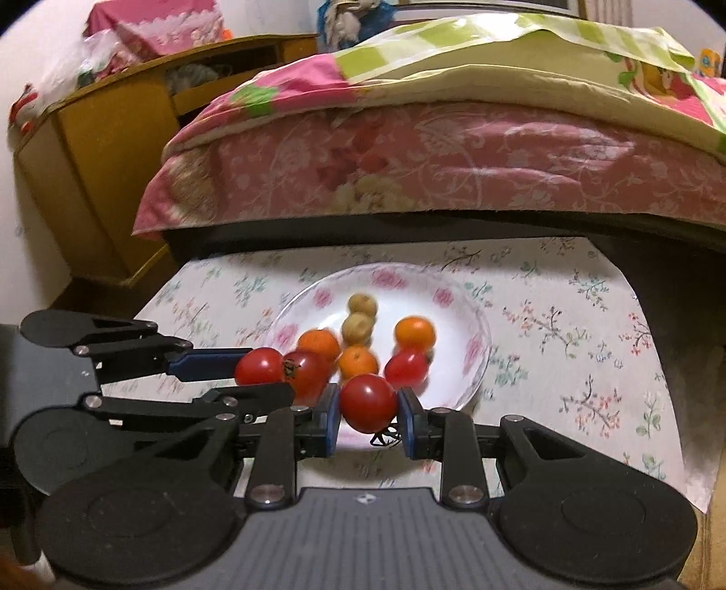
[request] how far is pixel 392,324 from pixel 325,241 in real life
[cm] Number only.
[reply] 15.9
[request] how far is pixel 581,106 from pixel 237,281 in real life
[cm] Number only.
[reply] 44.2
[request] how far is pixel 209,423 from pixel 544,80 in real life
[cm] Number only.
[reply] 37.0
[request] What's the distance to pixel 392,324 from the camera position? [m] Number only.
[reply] 0.305
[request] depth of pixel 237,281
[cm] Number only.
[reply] 40.3
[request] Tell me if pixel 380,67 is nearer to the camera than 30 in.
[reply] Yes.
